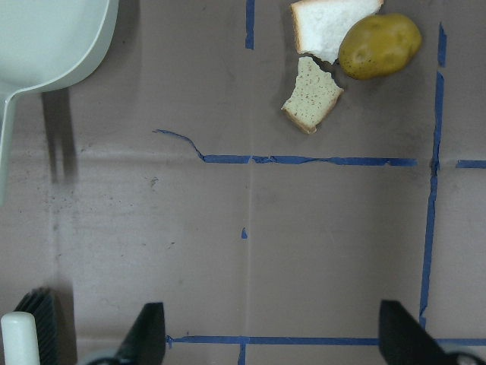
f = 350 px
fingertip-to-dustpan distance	42.6 cm
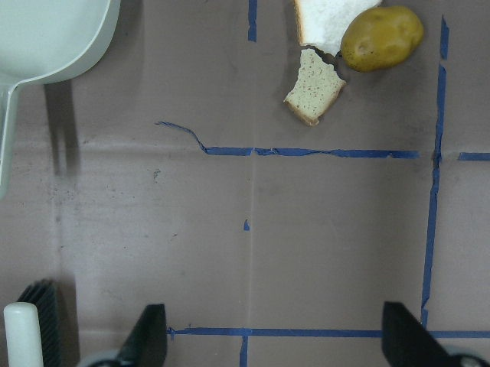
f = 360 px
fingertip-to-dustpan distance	43.3 cm
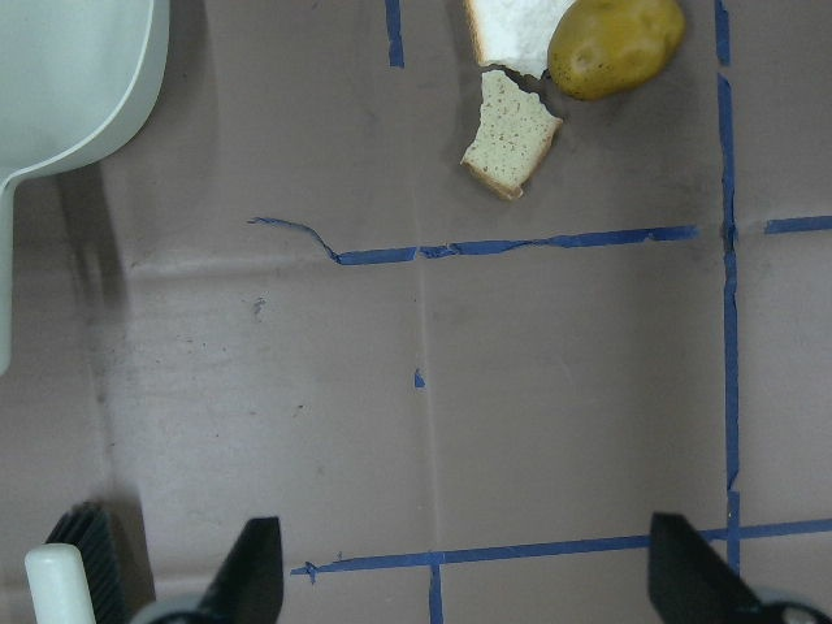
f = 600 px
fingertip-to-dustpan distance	43.8 cm
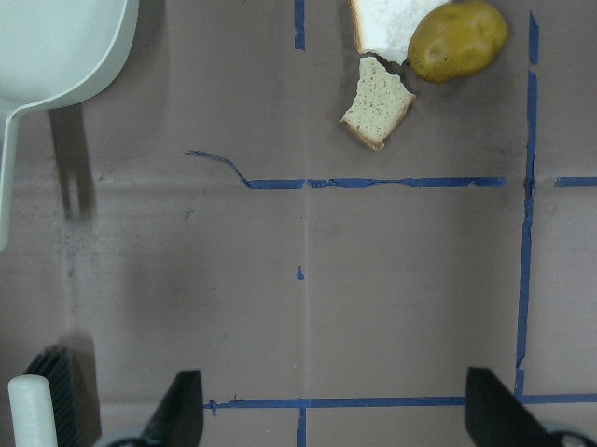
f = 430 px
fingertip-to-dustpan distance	43.4 cm
